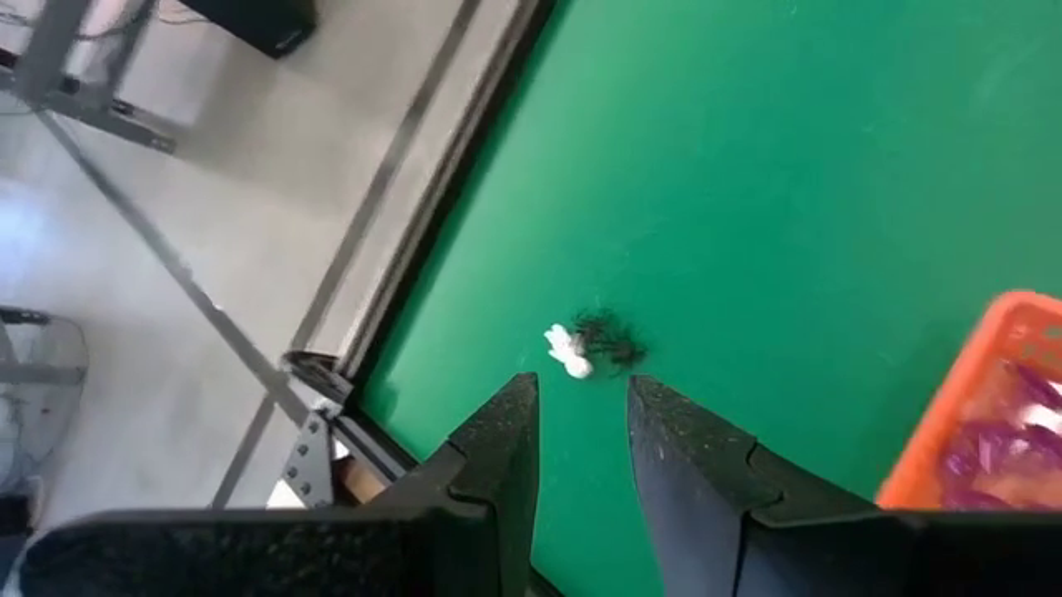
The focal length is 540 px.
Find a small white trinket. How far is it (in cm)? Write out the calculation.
Position in the image: (566, 345)
Edge pixels: (548, 330), (591, 371)
Apparent size = √((591 − 548)² + (371 − 330)²) = 59 px
Physical size ≈ 3.8 cm
Distance from the camera = focal length × physical size ÷ apparent size = 540 × 3.8 ÷ 59 = 34.8 cm
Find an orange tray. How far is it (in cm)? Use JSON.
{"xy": [1016, 337], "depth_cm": 20.6}
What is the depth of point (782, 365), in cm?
27.4
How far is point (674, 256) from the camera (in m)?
0.314
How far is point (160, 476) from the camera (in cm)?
204.9
